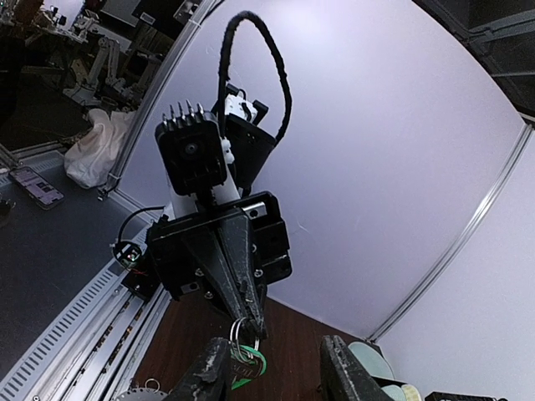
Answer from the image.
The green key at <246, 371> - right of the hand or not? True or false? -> False
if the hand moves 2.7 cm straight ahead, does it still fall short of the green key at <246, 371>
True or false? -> False
